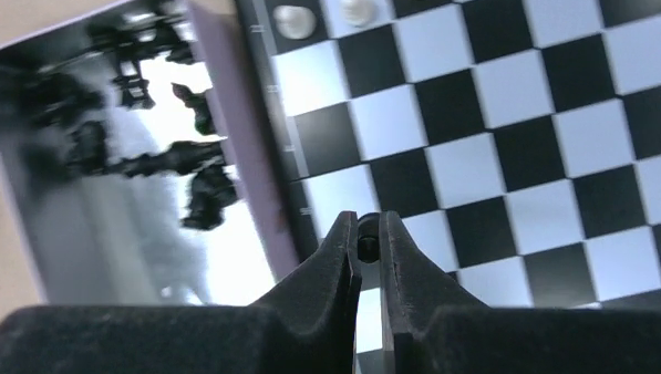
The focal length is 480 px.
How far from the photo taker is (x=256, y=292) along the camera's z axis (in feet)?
0.907

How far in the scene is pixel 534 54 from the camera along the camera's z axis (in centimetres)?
22.1

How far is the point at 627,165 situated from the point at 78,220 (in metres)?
0.290

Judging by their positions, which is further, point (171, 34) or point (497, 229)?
point (171, 34)

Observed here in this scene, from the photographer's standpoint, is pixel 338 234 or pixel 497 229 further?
pixel 497 229

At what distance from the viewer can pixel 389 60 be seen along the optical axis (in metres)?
0.235

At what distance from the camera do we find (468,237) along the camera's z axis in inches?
9.28

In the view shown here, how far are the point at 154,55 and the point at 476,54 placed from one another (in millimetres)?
172

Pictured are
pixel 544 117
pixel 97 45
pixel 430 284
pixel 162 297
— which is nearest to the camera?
pixel 430 284

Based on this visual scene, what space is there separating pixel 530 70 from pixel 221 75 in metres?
0.147

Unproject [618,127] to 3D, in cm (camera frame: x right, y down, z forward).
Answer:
(13.8, -2.8, 21.6)

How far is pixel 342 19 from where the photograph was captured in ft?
0.777

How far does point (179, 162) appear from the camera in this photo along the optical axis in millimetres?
272

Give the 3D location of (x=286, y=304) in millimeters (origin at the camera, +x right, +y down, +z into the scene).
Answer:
(-7, 19, 80)

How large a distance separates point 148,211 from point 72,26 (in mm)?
104

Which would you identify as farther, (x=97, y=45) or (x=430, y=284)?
(x=97, y=45)

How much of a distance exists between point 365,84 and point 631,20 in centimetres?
13.0

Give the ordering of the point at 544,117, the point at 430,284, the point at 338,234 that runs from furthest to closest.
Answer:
the point at 544,117, the point at 338,234, the point at 430,284

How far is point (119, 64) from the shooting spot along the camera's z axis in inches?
10.51

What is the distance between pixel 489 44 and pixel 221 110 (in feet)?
0.426

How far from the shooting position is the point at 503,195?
0.755 feet

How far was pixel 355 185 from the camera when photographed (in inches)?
9.62

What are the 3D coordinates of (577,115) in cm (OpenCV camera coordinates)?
(11.9, -3.4, 22.0)
